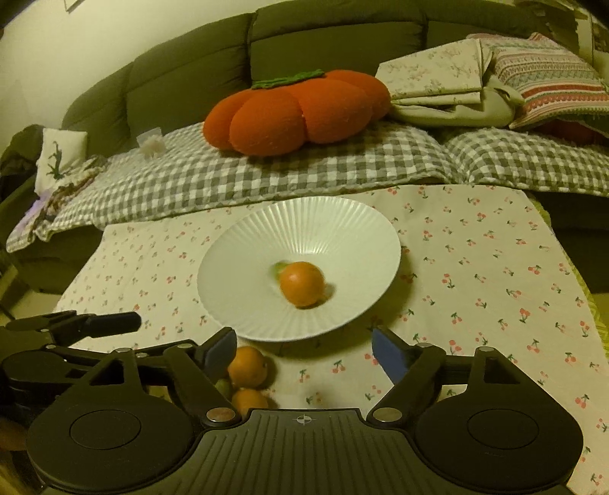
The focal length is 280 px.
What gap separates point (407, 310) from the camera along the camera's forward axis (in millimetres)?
252

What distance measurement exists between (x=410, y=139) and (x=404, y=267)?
0.282 meters

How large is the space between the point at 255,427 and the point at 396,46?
0.942 metres

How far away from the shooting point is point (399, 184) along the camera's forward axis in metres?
0.382

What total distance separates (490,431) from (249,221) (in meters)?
0.343

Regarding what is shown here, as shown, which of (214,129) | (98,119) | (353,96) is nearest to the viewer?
(353,96)

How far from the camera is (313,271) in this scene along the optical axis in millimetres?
264

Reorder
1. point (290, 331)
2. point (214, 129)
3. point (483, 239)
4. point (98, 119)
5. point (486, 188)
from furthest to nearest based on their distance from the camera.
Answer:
1. point (98, 119)
2. point (214, 129)
3. point (486, 188)
4. point (483, 239)
5. point (290, 331)

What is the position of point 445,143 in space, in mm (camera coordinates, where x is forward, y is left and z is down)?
(506, -294, -253)

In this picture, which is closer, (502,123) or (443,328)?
(443,328)

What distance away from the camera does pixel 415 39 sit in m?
0.609

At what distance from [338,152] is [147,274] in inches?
14.00

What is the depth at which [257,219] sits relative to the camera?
0.358 meters

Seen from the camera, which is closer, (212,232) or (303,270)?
(303,270)

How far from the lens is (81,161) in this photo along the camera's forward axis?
91.0 cm

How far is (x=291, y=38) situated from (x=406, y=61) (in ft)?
1.316

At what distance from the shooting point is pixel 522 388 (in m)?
0.055

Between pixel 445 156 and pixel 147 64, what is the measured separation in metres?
1.171

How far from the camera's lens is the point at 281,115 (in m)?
0.388

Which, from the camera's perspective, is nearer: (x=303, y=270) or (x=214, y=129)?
(x=303, y=270)

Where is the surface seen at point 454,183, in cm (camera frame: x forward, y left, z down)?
(37.5, -22.6, -12.2)

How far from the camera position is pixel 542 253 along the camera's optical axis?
0.247m

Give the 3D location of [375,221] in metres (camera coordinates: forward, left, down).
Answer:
(0.303, -0.077, -0.046)
